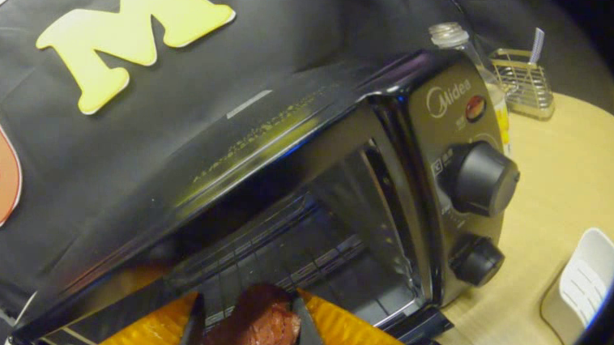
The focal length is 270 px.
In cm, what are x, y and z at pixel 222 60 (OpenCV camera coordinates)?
(-13.9, -23.5, 41.4)

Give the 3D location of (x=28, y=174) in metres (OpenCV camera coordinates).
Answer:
(-0.538, -0.015, 0.290)

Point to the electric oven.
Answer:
[288,164]

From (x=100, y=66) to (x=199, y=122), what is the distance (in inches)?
9.57

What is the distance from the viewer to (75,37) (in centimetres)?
29.3

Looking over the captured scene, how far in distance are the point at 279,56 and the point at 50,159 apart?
49.8cm

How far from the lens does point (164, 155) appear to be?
411mm

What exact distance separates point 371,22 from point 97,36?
0.579 meters

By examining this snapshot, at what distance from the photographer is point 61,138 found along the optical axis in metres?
0.317

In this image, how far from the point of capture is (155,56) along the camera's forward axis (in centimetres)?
37.1

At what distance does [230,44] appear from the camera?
0.413 metres

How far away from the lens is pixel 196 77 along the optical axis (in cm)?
40.5

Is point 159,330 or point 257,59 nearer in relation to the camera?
point 159,330

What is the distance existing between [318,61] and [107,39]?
41.8cm

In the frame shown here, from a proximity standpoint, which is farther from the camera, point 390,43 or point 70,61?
point 390,43

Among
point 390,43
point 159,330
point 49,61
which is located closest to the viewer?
point 159,330

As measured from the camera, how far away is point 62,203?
1.100ft

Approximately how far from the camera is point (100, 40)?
32.0 cm
